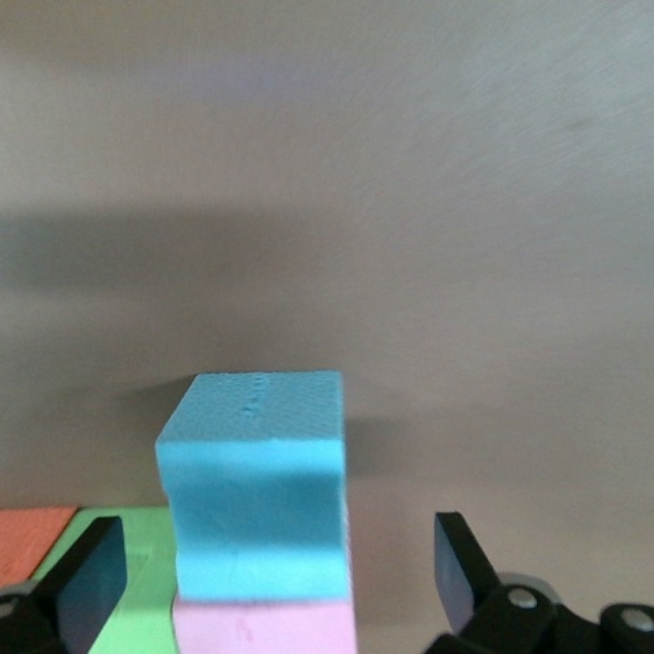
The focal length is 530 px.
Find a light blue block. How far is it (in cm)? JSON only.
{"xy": [251, 443], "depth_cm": 15.6}
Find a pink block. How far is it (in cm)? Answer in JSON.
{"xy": [281, 627], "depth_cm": 17.5}
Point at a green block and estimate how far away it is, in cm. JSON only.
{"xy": [139, 627], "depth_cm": 17.6}
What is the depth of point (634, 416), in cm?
21.4
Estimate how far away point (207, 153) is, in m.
0.190
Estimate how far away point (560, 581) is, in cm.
24.0
